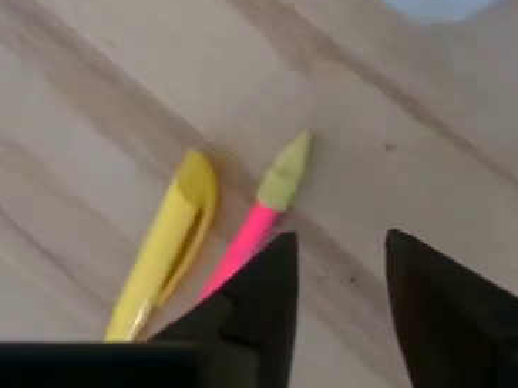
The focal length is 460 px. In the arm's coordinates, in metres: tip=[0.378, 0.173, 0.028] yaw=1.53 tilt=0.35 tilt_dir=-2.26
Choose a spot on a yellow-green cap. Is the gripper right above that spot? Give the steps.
Yellow-green cap: pixel (285, 175)
Spot straight below the gripper: (358, 217)
Gap right in the image ≈ -0.022 m
Gap up in the image ≈ 0.012 m
Image right, in the arm's axes = (cos(yaw), sin(yaw)) = (cos(1.53), sin(1.53)) = (0.041, 0.999)
Image up, in the arm's axes = (-sin(yaw), cos(yaw)) = (-0.999, 0.041)
Move = gap right × image right + gap up × image up = -0.022 × (0.041, 0.999) + 0.012 × (-0.999, 0.041) = (-0.013, -0.021) m
New position = tip + move = (0.378, 0.173) + (-0.013, -0.021) = (0.365, 0.152) m
Length of the move = √((-0.013)² + (-0.021)²) = 0.025 m
Lined up (within 0.02 m)? 0.025 ≥ 0.02, so no
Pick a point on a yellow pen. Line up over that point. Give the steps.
Yellow pen: pixel (165, 242)
Spot straight below the gripper: (358, 217)
Gap right in the image ≈ -0.060 m
Gap up in the image ≈ -0.010 m
Image right, in the arm's axes = (cos(yaw), sin(yaw)) = (cos(1.53), sin(1.53)) = (0.041, 0.999)
Image up, in the arm's axes = (-sin(yaw), cos(yaw)) = (-0.999, 0.041)
Move = gap right × image right + gap up × image up = -0.060 × (0.041, 0.999) + (-0.010) × (-0.999, 0.041) = (0.008, -0.060) m
New position = tip + move = (0.378, 0.173) + (0.008, -0.060) = (0.386, 0.113) m
Length of the move = √(0.008² + (-0.060)²) = 0.061 m
Lined up before the move (within 0.02 m)? 0.061 ≥ 0.02, so no
